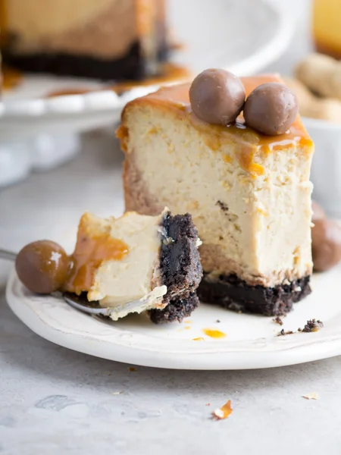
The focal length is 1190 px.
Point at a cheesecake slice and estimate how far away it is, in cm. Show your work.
Location: (226, 196)
Endpoints: (147, 95), (306, 293)
Span in pixels = sqrt((306 - 147)**2 + (293 - 95)**2) = 254 px
Actual span ~ 9.0 cm
Depth = focal length * actual span / span in pixels = 1190 * 9.0 / 254 = 42.2 cm
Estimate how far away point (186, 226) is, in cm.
40.3
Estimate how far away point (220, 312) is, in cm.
42.4
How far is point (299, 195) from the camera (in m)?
0.42
